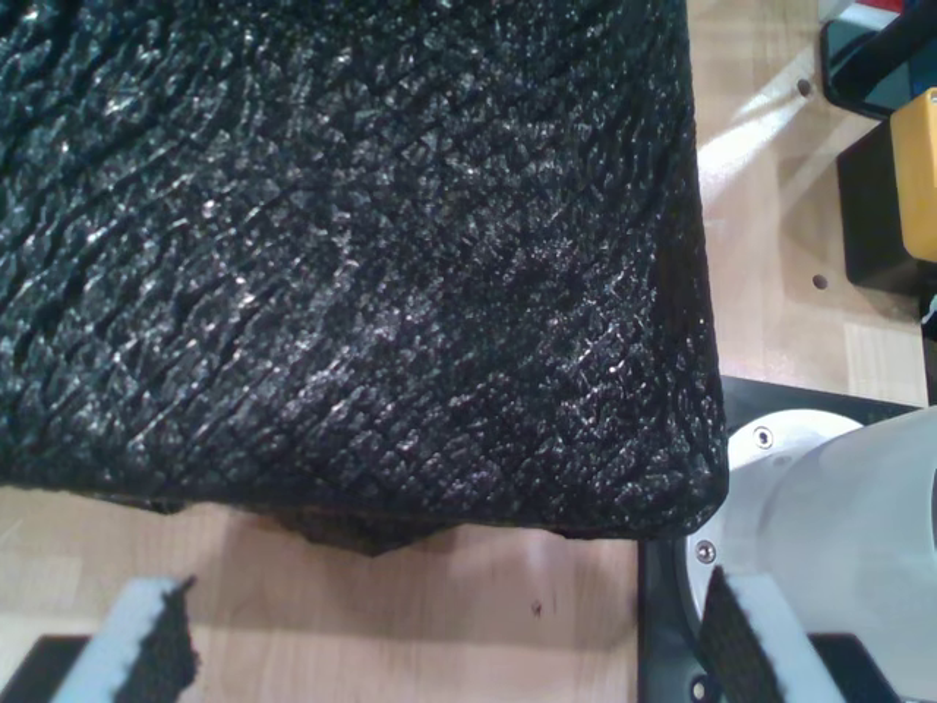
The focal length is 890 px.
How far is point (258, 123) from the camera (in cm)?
23.5
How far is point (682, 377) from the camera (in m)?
0.254
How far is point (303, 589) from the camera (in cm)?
30.1
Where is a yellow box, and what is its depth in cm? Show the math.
Location: (912, 125)
Endpoints: (913, 100), (913, 257)
Apparent span = 257 - 100 = 157 px
True span ≈ 6.5 cm
Depth = focal length * true span / apparent span = 890 * 6.5 / 157 = 36.8 cm
